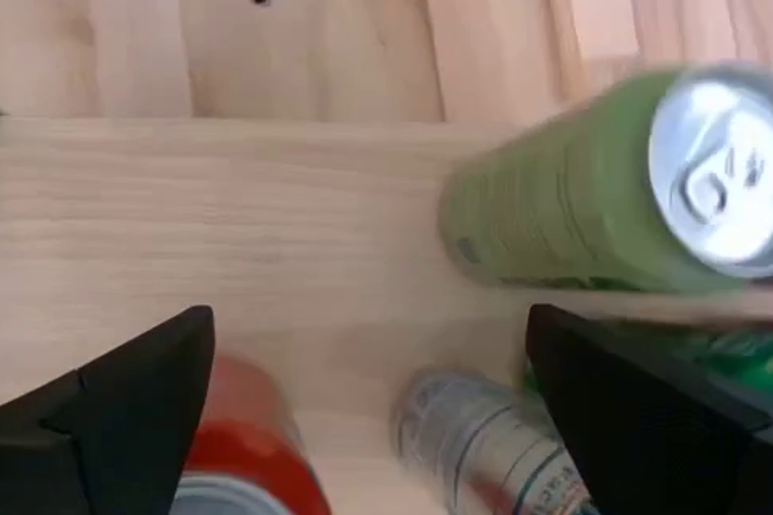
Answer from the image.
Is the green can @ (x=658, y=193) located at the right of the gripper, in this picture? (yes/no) Yes.
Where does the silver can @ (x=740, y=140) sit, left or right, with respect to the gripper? right
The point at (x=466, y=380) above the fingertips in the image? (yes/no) No.
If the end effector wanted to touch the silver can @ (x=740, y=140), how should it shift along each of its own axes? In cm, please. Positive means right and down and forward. 9.6, -3.2, 3.7
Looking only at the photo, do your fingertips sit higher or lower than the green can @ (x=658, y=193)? Lower.
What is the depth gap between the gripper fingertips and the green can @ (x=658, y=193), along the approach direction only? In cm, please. 2.9
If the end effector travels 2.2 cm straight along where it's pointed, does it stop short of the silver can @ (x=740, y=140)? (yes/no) Yes.
